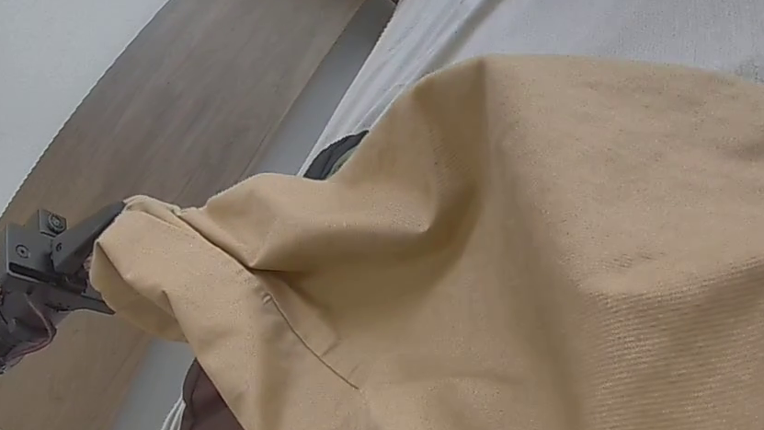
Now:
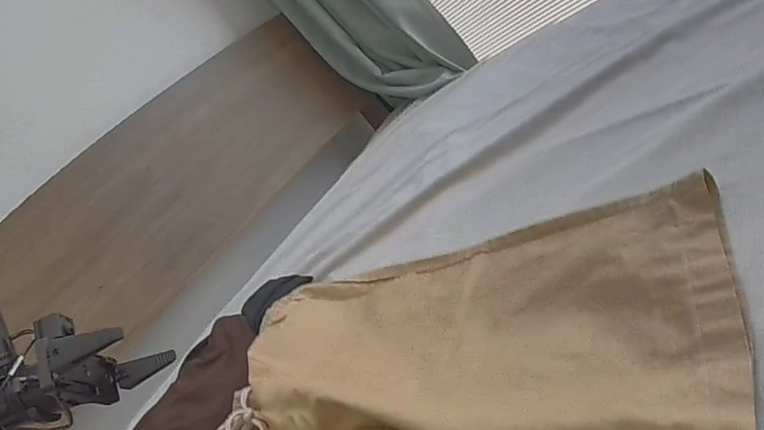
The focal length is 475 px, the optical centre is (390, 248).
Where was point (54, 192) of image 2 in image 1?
[77, 130]
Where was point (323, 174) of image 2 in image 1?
[352, 55]
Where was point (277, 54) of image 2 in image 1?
out of view
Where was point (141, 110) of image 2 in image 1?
[148, 28]
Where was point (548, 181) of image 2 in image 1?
out of view
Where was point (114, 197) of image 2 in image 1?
[140, 120]
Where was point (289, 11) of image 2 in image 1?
out of view
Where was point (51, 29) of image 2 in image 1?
out of view
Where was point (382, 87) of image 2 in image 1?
out of view
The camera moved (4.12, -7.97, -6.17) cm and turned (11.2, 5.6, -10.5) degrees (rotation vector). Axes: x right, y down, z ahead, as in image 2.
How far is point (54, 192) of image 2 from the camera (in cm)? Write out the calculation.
Match in image 1: (77, 130)
Lens distortion: too large to triangulate
Estimated depth: about 90.5 cm
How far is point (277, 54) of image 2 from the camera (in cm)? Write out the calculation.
Match in image 1: out of view, so can't triangulate
Estimated depth: about 129.8 cm
